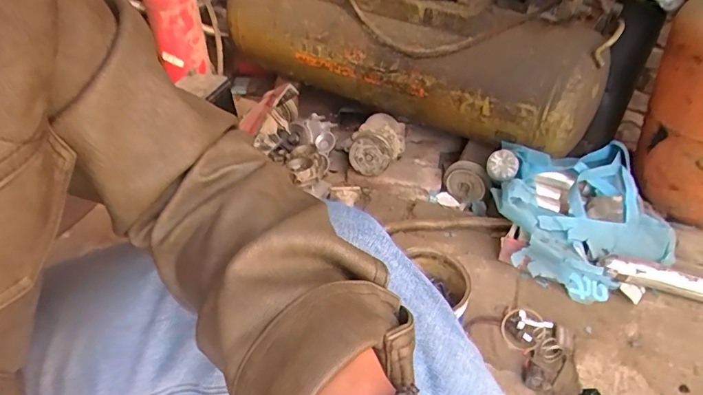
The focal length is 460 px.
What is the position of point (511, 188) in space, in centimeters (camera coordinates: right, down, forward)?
(30.8, -1.8, 87.8)

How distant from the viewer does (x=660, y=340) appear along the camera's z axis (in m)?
0.800

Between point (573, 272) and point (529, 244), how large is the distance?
9.1cm

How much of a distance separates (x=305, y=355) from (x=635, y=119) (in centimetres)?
142.7

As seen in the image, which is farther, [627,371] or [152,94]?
[627,371]

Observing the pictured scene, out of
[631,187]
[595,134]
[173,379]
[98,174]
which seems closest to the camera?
[98,174]

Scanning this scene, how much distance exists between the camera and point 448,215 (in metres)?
1.047

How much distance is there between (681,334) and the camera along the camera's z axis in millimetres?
808

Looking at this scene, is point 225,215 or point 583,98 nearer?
point 225,215

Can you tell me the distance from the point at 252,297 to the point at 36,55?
13.5 cm

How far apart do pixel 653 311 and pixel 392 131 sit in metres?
0.648

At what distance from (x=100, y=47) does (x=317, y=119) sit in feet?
3.099

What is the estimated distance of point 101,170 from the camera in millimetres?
247

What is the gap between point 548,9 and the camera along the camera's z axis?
1.062m

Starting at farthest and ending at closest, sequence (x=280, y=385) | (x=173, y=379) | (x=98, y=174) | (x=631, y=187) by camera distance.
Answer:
(x=631, y=187), (x=173, y=379), (x=98, y=174), (x=280, y=385)

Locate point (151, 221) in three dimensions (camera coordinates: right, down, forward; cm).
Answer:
(-12.7, 1.5, 28.9)

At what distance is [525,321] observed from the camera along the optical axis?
0.810 meters

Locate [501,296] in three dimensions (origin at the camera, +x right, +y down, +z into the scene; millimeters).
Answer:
(290, 192, 879)

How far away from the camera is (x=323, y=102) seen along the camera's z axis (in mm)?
1343

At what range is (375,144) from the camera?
1.067 m

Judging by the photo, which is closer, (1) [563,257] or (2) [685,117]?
(1) [563,257]

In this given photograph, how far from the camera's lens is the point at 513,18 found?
2.980 ft

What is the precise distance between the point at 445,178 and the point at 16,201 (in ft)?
3.246
